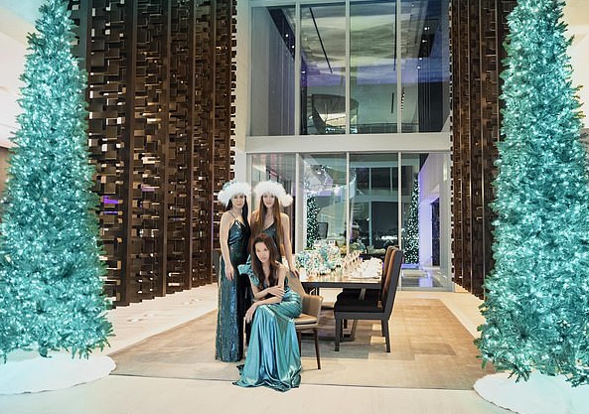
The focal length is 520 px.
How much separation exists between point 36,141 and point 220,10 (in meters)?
6.54

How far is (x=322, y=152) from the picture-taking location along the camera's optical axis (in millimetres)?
10798

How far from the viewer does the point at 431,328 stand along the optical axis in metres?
6.01

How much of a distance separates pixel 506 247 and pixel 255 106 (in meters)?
8.68

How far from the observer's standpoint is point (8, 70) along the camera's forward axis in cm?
747

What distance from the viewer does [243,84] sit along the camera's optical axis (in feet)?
36.4

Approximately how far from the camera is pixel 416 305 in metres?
8.09

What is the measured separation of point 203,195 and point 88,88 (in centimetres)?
311

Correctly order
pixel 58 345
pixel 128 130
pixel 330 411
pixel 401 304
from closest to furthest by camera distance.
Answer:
pixel 330 411
pixel 58 345
pixel 128 130
pixel 401 304

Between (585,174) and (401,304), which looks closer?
(585,174)

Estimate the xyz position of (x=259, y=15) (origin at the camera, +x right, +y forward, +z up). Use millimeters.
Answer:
(-768, 11636, 4242)

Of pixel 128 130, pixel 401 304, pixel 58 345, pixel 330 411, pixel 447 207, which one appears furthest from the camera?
pixel 447 207

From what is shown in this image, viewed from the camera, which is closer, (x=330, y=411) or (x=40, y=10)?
(x=330, y=411)

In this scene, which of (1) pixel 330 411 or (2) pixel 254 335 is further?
(2) pixel 254 335

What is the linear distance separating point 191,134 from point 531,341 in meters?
6.51

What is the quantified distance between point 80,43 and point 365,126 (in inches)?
226

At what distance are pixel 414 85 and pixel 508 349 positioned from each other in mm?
8455

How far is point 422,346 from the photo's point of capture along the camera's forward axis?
495cm

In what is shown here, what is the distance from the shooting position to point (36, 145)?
12.3ft

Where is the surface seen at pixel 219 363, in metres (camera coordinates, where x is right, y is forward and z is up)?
(-0.61, 4.25, -1.28)

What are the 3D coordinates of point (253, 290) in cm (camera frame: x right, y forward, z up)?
(-31, 401, -64)

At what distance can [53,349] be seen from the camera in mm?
3650

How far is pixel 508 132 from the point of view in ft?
11.6
